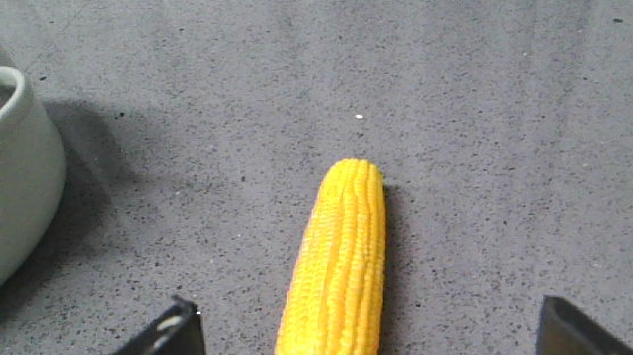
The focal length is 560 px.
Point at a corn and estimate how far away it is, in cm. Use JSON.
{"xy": [327, 343], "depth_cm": 26.7}
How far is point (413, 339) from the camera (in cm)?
31.6
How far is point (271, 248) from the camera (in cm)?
37.1
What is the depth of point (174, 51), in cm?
55.5
